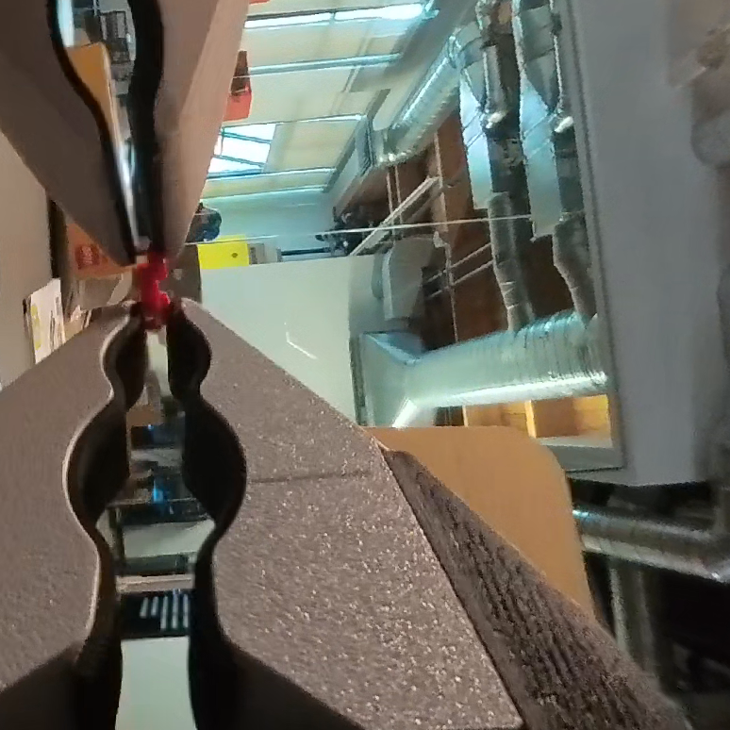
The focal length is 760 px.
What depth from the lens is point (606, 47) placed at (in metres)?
3.333

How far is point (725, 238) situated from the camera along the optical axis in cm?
333.0

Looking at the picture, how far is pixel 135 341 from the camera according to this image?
117mm

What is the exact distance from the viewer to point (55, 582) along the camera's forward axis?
2.83 inches

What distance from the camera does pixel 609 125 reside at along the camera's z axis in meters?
3.311

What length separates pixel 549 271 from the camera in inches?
191.39
